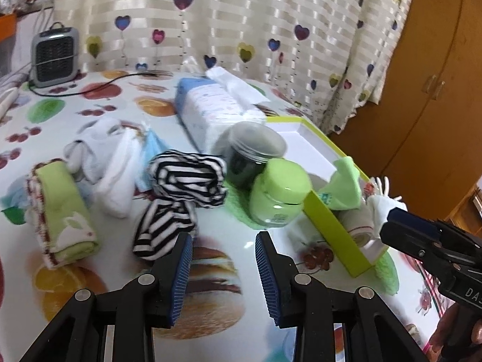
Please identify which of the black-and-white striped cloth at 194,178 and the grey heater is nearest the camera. black-and-white striped cloth
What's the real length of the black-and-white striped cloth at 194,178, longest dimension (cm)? 7
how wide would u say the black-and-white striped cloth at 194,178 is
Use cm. 4
